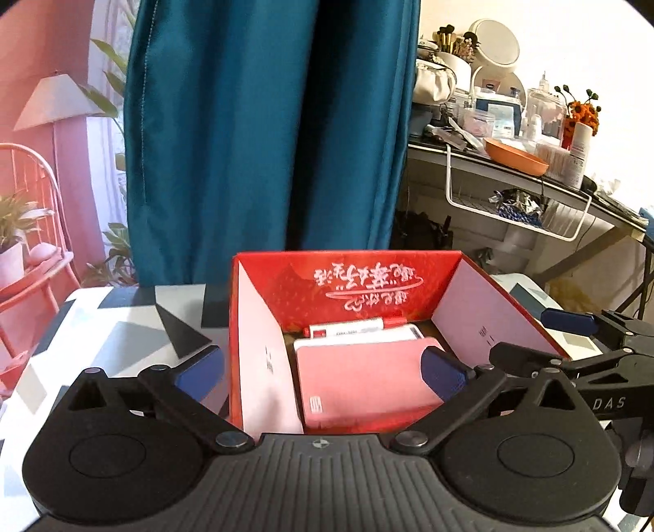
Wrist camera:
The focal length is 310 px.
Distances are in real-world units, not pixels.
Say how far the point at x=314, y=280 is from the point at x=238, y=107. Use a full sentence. In the real scene, the point at x=314, y=280 and the point at x=238, y=107 are separated by 0.234 m, point to point.
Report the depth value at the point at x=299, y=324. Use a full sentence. Seen from the camera, the point at x=299, y=324 lies at a depth of 0.388 m.
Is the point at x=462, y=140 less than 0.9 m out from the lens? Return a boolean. True
